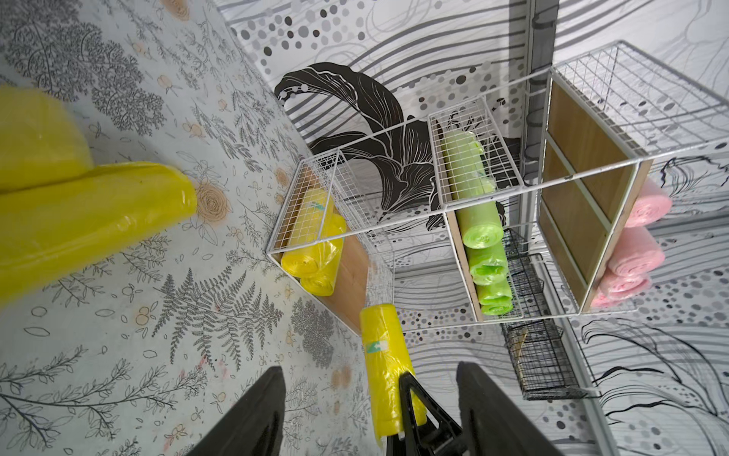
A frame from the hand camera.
Query: With 4 inches more along my pointing direction, would I still be short of the yellow roll seen at [388, 363]? Write 1 for yes and 0 for no.
Result: 1
Query: What forward advance puts the fingertips level with the light green roll seen at [487, 260]?
Result: 8.5 inches
